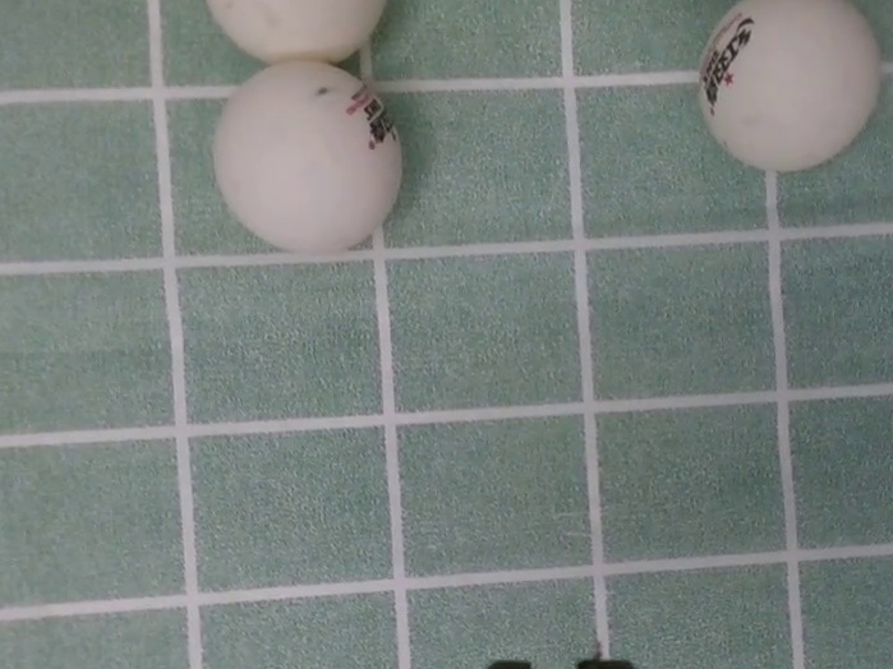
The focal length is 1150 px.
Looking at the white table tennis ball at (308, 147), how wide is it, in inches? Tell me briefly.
Measured across, the white table tennis ball at (308, 147) comes to 1.5 inches.
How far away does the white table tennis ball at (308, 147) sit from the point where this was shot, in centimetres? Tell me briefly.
In camera coordinates, the white table tennis ball at (308, 147) has a depth of 23.5 centimetres.
